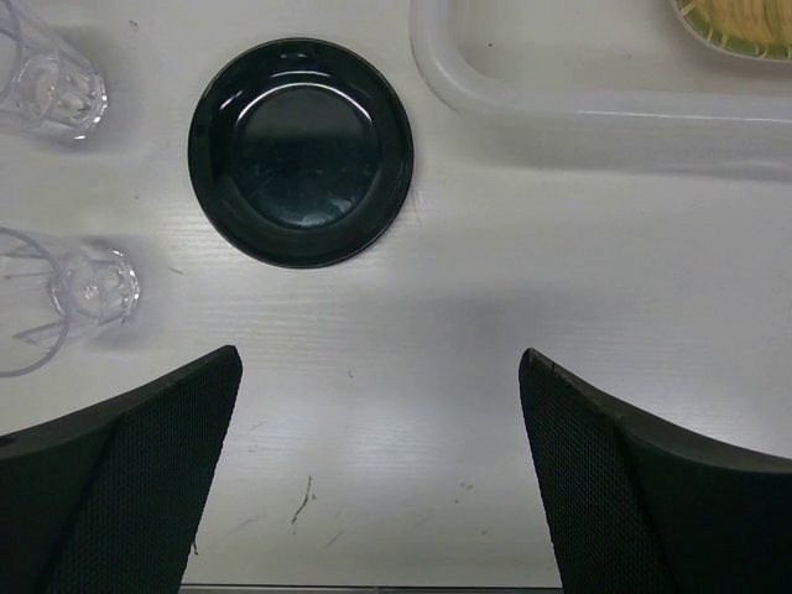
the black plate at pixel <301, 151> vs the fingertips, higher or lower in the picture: higher
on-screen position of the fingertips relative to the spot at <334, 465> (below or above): above
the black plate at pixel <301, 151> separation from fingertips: 22.6cm
